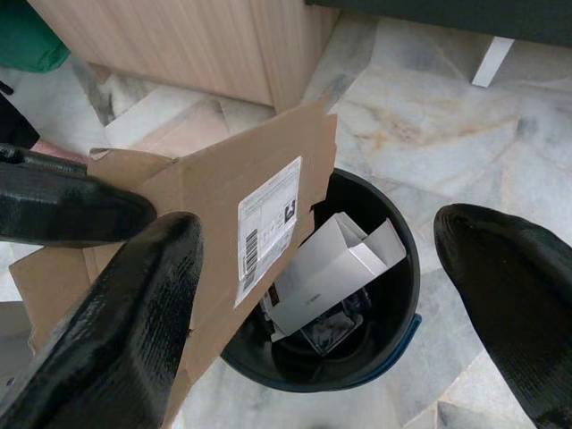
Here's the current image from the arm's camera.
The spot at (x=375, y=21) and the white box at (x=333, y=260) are 0.718 meters apart.
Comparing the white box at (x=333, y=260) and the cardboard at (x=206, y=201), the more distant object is the white box.
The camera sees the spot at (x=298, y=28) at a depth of 0.721 meters.
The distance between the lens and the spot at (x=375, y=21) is 0.930 meters.
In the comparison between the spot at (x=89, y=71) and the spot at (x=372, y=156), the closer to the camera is the spot at (x=372, y=156).
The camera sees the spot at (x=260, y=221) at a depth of 0.277 meters.
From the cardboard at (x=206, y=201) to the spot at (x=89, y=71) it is 1.051 meters.
